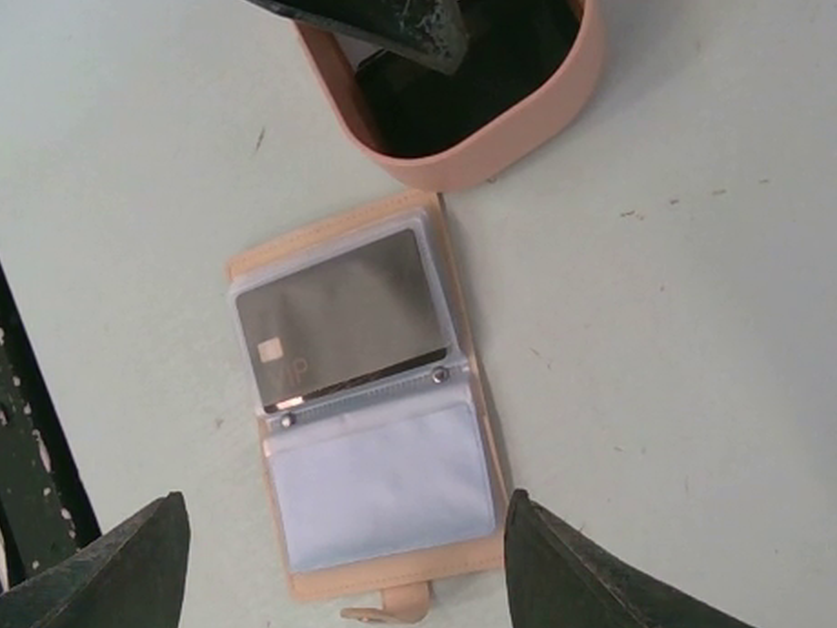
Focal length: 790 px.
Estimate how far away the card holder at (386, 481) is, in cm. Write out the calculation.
Real span ≈ 17.4 cm
Opposite edges: (326, 220), (416, 619)
Span in the image = √((416 − 326)² + (619 − 220)²) = 409 px
Depth = focal length × real span / span in the image = 790 × 17.4 / 409 = 33.6 cm
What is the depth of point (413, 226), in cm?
31.2
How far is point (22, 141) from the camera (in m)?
0.437
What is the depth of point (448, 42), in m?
0.264
